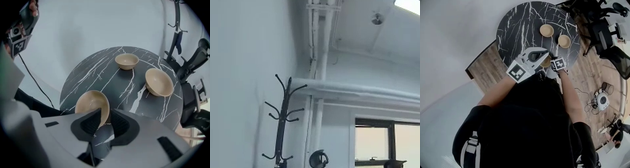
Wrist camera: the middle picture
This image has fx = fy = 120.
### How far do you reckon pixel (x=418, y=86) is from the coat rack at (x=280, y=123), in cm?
around 286.1cm

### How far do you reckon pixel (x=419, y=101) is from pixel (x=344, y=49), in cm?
around 186.2cm

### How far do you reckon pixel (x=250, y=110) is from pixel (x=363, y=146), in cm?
around 212.1cm

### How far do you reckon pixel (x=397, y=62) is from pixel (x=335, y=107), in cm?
around 187.0cm

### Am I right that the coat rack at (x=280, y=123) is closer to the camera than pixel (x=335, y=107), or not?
yes

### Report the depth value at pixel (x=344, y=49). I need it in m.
around 2.624m

